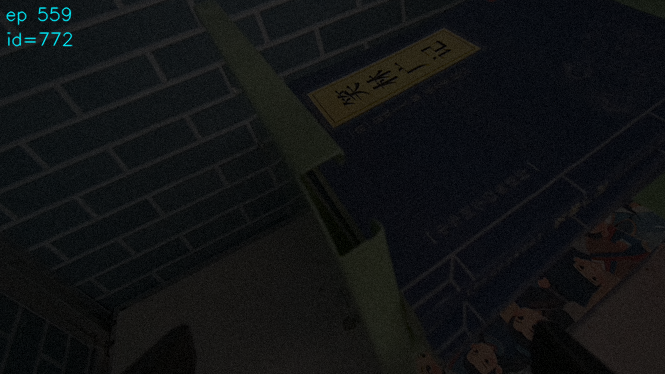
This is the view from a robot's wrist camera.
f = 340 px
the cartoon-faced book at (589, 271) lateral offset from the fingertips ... 17.3 cm to the right
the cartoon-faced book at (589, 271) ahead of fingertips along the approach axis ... 12.5 cm
